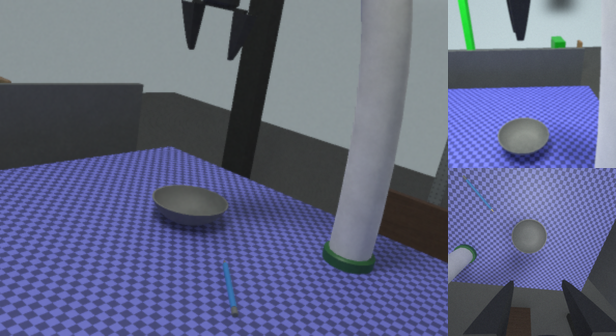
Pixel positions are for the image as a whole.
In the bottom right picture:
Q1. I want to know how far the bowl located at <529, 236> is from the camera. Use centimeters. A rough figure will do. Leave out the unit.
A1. 43

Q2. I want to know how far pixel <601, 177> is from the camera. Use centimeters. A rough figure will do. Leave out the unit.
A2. 36

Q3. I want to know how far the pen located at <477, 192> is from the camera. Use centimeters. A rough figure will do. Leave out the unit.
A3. 35

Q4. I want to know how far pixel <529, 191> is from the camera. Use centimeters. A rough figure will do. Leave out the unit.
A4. 36

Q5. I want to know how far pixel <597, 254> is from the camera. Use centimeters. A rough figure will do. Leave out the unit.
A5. 49

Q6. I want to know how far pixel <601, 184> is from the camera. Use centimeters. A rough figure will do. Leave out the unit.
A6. 36

